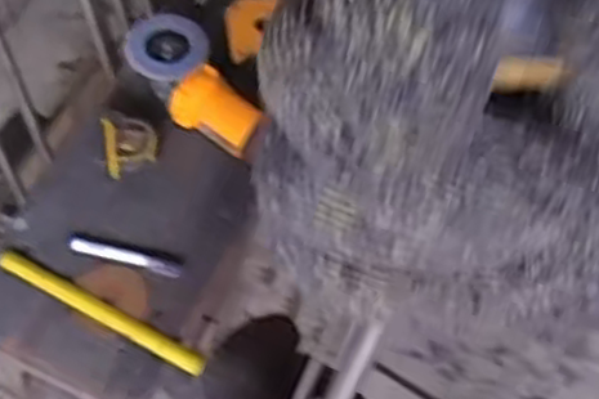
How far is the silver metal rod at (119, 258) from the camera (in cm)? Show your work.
Edges: (68, 240), (182, 270)
Actual span ~ 13.2 cm
Span in pixels = sqrt((182 - 68)**2 + (270 - 240)**2) = 118 px
Focal length ~ 940 px
Distance from the camera = focal length * actual span / span in pixels = 940 * 13.2 / 118 = 105.2 cm
